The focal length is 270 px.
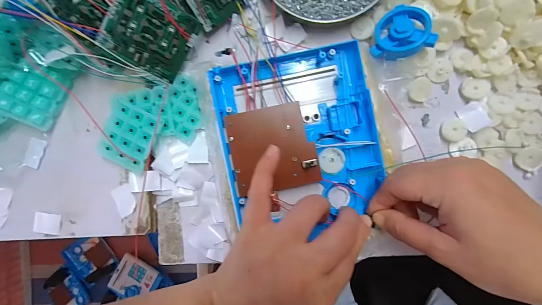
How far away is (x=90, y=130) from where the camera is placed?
0.285 m

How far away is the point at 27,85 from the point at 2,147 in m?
0.083

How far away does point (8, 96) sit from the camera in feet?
0.878

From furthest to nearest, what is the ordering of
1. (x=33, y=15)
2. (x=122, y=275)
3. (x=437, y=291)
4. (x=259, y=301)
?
(x=122, y=275), (x=437, y=291), (x=33, y=15), (x=259, y=301)

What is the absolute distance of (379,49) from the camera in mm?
264

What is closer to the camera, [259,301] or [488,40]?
[259,301]

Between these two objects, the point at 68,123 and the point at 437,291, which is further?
the point at 437,291

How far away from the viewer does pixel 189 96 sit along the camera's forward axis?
0.282 meters

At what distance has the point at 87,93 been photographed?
280 mm

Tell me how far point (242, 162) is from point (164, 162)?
88 mm

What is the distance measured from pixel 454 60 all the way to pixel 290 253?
9.90 inches

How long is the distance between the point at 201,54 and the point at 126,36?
72 mm

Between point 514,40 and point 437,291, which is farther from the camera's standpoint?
point 437,291

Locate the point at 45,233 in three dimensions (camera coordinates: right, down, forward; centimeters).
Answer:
(-23.3, 8.4, 28.2)

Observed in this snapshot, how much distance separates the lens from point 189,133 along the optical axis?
0.282 metres

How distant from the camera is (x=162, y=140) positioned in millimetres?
282

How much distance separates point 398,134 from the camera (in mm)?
275

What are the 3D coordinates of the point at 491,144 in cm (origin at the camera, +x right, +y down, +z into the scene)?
(21.5, -0.7, 26.5)

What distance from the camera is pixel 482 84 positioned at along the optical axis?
270 millimetres

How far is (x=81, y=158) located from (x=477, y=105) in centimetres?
40.5

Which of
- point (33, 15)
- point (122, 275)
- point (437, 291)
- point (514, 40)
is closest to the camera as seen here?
point (33, 15)

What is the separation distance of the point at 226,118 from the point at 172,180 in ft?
0.313

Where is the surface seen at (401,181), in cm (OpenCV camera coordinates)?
(9.6, 2.1, 20.0)
